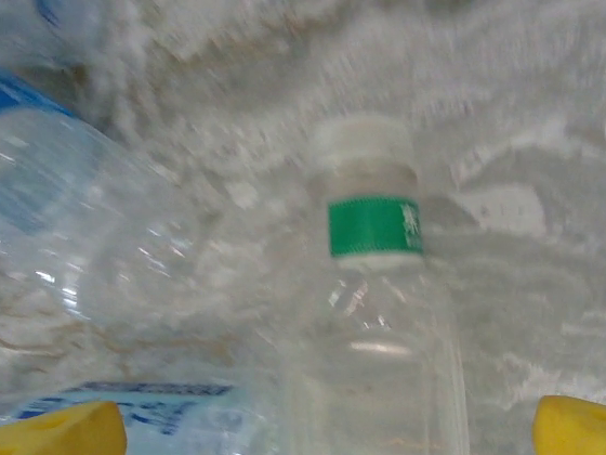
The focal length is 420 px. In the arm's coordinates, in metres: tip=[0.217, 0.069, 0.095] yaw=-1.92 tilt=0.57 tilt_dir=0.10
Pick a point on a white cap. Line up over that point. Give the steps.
White cap: pixel (358, 135)
Spot straight below the gripper: (381, 361)
Error right in the picture ≈ 0.000 m
Error up in the picture ≈ 0.080 m
Picture right, in the arm's axes = (cos(yaw), sin(yaw)) = (cos(-1.92), sin(-1.92)) = (-0.342, -0.940)
Picture up, in the arm's axes = (-sin(yaw), cos(yaw)) = (0.940, -0.342)
Move = error right × picture right + error up × picture up = 0.000 × (-0.342, -0.940) + 0.080 × (0.940, -0.342) = (0.075, -0.027) m
Goal = tip + move = (0.217, 0.069) + (0.075, -0.027) = (0.292, 0.042) m
Length of the move = √(0.075² + (-0.027)²) = 0.080 m
Lined up before moving (within 0.02 m)? 0.080 ≥ 0.02, so no
